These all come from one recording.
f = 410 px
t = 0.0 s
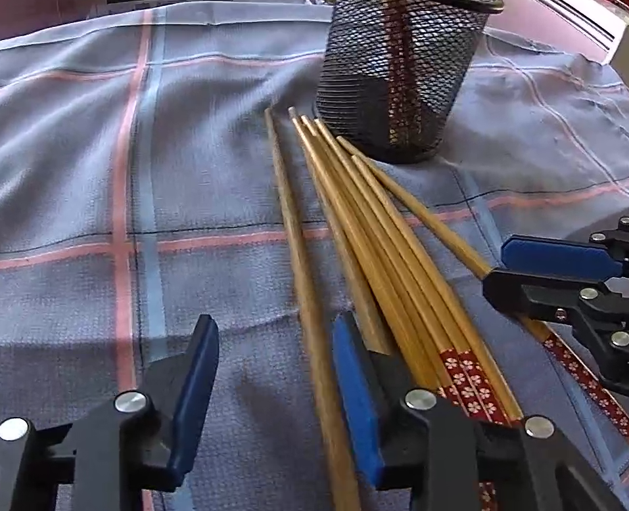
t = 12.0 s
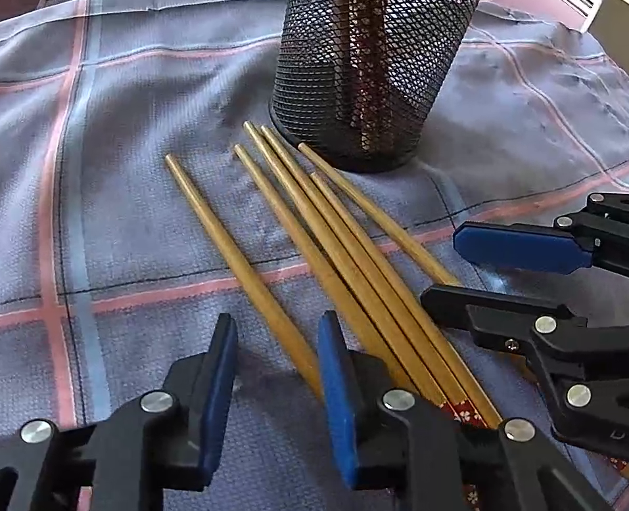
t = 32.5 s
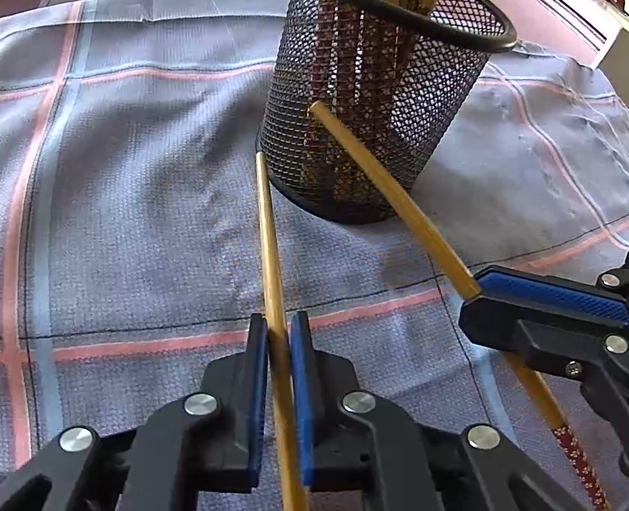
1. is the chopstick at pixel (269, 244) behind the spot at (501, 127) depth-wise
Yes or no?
No.
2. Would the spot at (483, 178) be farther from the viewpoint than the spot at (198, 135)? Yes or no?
Yes.
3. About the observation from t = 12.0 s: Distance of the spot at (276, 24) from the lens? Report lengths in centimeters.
It's about 23.1cm away.
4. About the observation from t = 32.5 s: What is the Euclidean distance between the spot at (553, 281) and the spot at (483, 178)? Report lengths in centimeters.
Estimated: 11.7cm.
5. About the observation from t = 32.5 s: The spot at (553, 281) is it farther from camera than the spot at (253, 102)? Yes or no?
No.
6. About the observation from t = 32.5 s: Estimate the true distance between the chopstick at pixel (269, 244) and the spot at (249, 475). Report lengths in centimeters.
That's roughly 8.5cm.
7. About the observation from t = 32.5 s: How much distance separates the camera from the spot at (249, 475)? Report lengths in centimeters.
That's 6.9cm.
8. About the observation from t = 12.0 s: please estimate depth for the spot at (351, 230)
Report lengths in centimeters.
The depth is 15.9cm.
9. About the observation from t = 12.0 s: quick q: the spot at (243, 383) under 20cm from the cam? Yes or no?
Yes.
